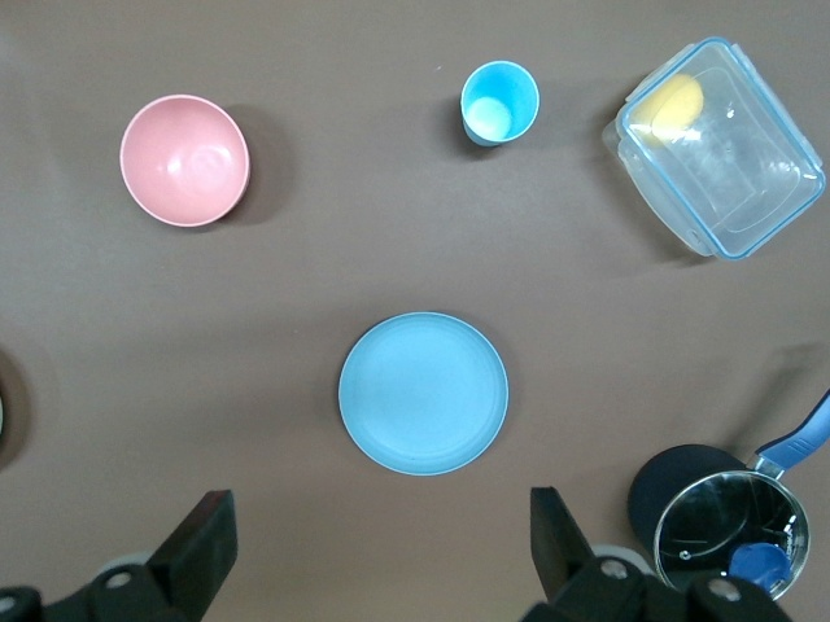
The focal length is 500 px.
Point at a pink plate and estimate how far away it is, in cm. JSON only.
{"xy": [186, 162], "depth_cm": 56.3}
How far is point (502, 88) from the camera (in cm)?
54.8
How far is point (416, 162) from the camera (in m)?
0.58
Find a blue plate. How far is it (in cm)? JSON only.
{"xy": [422, 379], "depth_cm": 60.9}
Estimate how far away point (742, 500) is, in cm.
58.8
